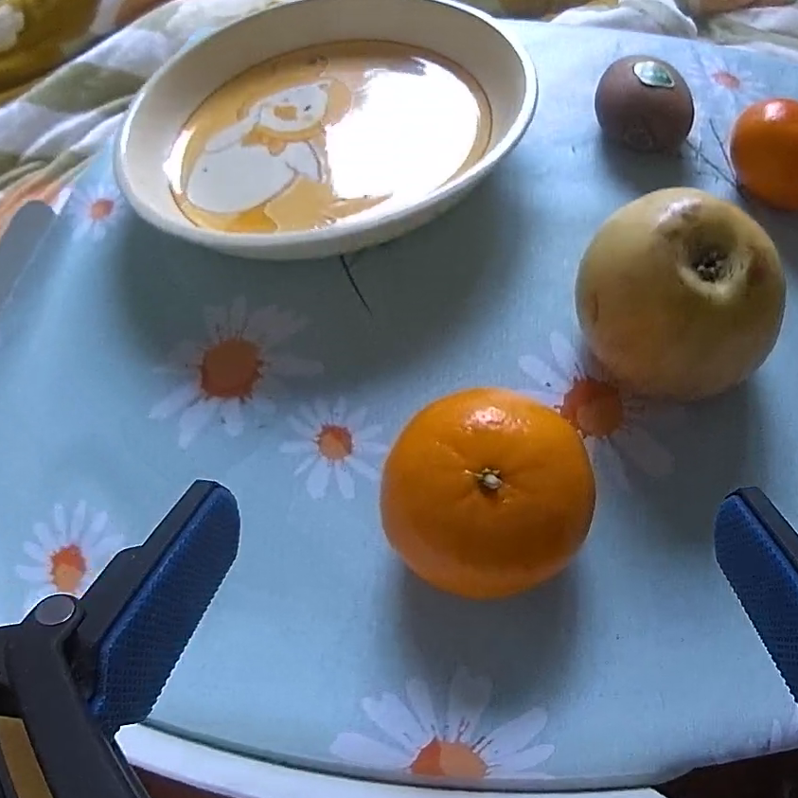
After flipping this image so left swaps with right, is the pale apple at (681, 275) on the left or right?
Left.

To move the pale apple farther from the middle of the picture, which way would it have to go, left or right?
Right.

